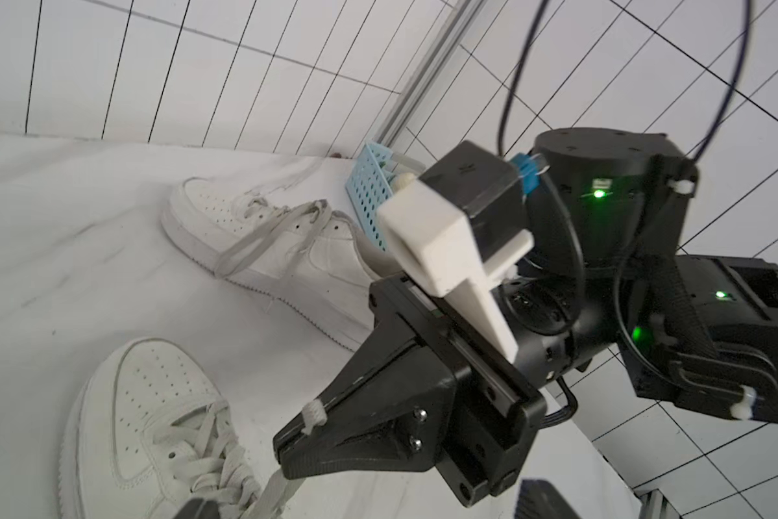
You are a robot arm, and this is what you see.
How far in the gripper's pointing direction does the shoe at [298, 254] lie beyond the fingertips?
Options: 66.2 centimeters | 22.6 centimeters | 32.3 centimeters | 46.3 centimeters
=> 32.3 centimeters
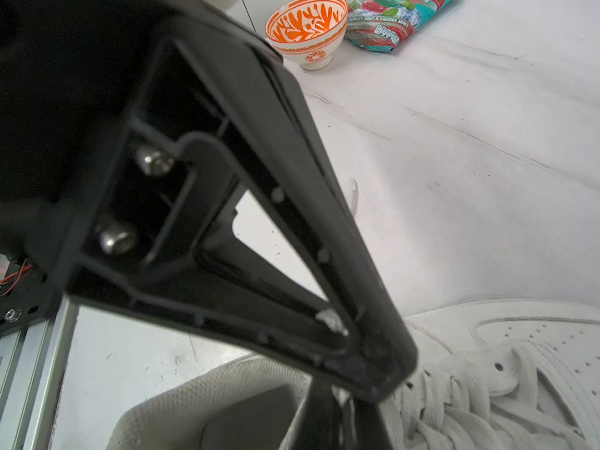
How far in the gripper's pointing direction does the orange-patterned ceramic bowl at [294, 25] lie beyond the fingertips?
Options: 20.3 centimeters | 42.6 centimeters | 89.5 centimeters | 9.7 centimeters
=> 42.6 centimeters
